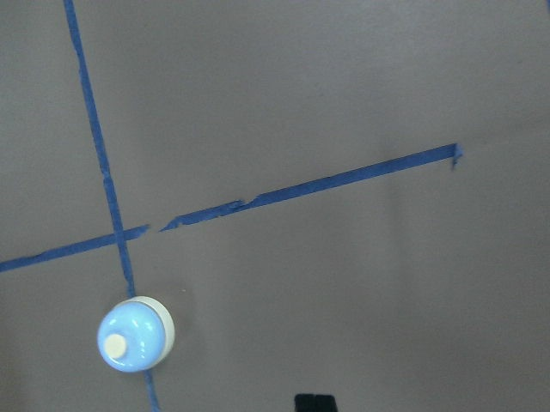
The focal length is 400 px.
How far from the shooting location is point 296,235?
0.340m

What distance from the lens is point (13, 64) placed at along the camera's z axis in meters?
0.400

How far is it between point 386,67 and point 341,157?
0.081 meters

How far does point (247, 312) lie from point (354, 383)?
10.7 cm

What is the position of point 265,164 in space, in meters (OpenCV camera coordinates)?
(-0.009, -0.035, 0.346)

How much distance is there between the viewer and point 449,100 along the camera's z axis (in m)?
0.315

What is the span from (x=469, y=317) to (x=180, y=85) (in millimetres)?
314

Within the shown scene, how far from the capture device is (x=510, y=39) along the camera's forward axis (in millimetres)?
305

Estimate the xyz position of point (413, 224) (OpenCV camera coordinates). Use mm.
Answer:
(111, 16, 320)

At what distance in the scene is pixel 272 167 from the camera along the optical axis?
34.5 centimetres

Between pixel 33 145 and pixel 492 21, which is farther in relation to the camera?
pixel 33 145

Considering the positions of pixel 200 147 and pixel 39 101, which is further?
pixel 39 101

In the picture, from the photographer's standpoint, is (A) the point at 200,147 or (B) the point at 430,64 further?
(A) the point at 200,147

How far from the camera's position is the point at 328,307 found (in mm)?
334

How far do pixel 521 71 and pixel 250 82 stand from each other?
8.47 inches

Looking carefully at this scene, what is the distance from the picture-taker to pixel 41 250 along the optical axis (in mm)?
394

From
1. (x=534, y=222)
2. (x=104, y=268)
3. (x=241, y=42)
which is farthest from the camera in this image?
(x=104, y=268)

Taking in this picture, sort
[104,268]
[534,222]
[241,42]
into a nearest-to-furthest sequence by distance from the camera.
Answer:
[534,222] < [241,42] < [104,268]

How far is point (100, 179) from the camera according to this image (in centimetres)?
38.0

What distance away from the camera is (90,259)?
0.383m

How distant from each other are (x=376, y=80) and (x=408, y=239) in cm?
13.3

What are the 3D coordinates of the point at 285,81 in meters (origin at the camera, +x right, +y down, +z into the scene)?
(0.008, -0.106, 0.342)

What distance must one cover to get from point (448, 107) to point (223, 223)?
0.686 ft
